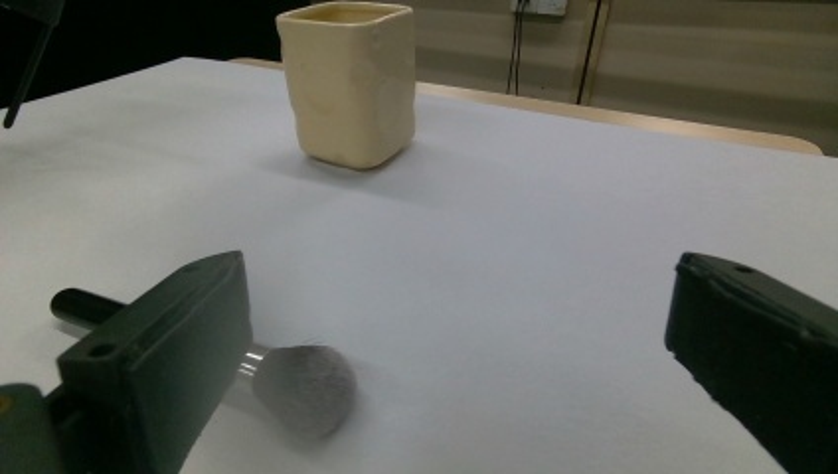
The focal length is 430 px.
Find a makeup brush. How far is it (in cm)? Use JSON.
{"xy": [297, 386], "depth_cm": 15.6}
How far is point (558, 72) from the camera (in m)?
1.436
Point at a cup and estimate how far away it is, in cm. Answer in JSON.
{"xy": [346, 83], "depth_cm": 29.4}
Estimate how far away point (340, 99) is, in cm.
30.3
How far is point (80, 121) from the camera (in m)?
0.443
